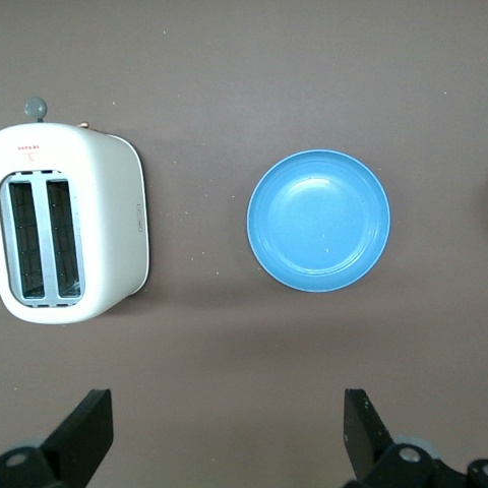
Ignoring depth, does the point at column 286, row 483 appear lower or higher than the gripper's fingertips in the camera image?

lower

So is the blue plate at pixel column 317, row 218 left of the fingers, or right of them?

right

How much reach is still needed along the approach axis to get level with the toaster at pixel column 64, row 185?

28.6 centimeters

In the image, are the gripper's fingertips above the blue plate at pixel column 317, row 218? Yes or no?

no

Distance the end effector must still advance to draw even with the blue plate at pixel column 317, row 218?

40.6 centimeters

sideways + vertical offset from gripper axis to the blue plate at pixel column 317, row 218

right 10.0 centimeters, up 7.0 centimeters

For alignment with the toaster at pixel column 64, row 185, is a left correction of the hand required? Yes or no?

yes

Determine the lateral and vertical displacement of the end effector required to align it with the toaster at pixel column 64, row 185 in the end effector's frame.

left 20.4 centimeters, up 10.8 centimeters

